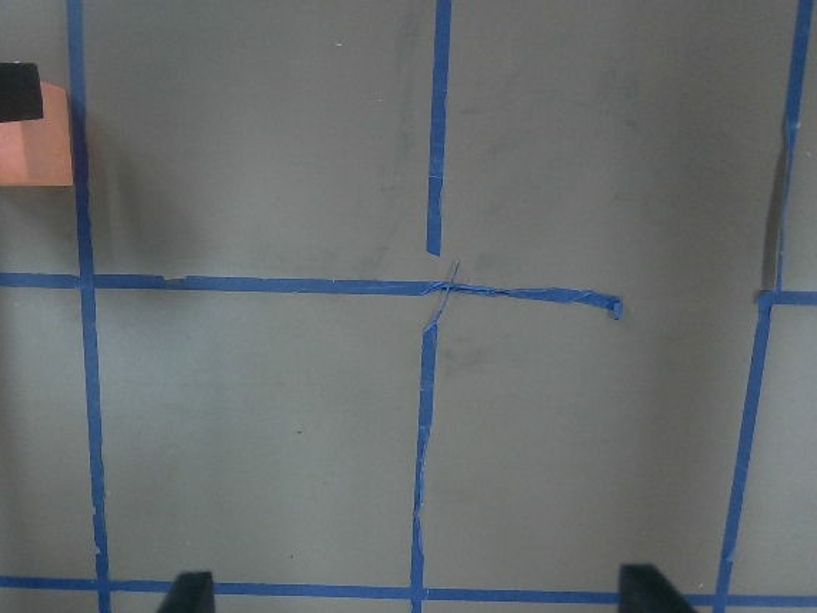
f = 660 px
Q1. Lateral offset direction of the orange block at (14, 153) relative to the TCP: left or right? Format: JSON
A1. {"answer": "left"}

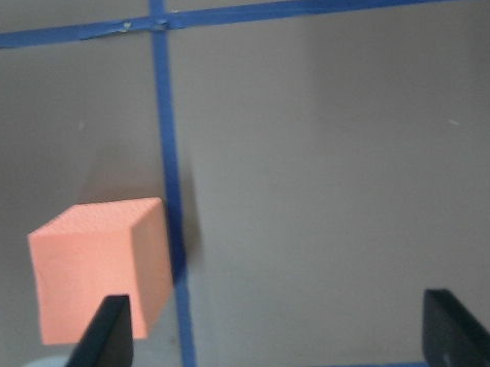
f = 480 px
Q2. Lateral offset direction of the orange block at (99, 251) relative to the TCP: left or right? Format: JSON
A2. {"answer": "left"}

